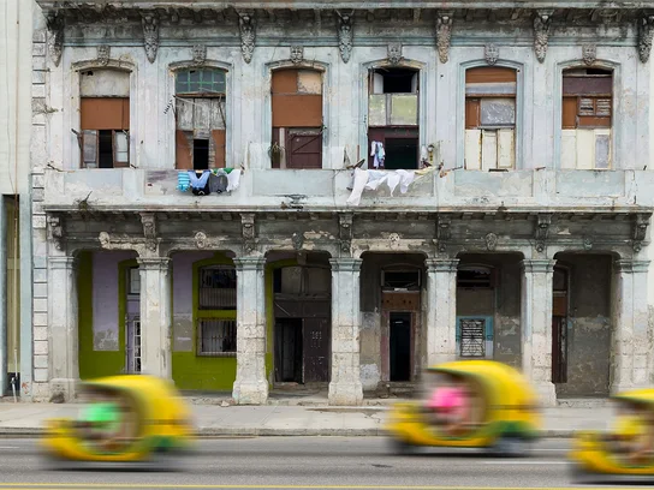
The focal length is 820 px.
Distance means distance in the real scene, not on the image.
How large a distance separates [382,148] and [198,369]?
26.9ft

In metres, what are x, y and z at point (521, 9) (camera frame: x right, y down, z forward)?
(4.84, -5.88, 20.52)

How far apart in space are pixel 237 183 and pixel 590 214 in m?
8.87

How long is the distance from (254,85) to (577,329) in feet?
36.5

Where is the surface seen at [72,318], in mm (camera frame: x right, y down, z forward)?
(-6671, 1940, 21680)

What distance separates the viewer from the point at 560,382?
909 inches

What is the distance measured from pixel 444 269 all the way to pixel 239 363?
226 inches

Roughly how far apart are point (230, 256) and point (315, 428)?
6.65 meters

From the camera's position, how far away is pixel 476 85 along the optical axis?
21.2m

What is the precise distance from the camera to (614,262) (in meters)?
21.4

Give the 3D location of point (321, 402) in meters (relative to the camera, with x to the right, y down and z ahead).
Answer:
(-0.14, 4.09, 21.36)

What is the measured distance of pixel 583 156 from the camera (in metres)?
21.1

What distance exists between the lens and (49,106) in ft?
70.7

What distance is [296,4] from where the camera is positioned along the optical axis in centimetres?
2063

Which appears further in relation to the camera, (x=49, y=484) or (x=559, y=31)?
(x=559, y=31)

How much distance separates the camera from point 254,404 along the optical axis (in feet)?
69.0

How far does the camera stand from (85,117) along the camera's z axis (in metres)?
21.7

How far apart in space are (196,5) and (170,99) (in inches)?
97.1

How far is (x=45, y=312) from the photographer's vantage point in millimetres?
21621

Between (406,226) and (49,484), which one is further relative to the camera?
(406,226)
